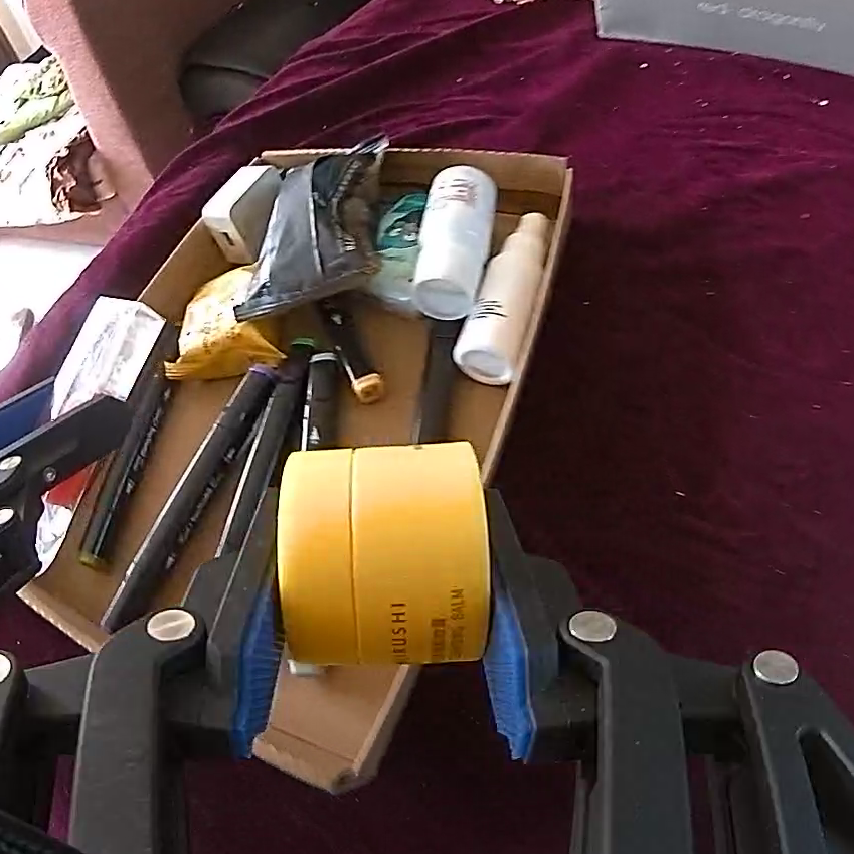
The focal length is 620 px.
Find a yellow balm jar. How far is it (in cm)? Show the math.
Pixel: (383, 569)
Edge pixels: (275, 563), (489, 550)
Size in pixels = √((489 − 275)² + (563 − 550)²) = 214 px
Physical size ≈ 3.4 cm
Distance = focal length × physical size ÷ size in pixels = 620 × 3.4 ÷ 214 = 9.9 cm
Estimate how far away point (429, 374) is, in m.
0.266
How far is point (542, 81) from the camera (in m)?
0.422
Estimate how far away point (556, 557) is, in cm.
21.8
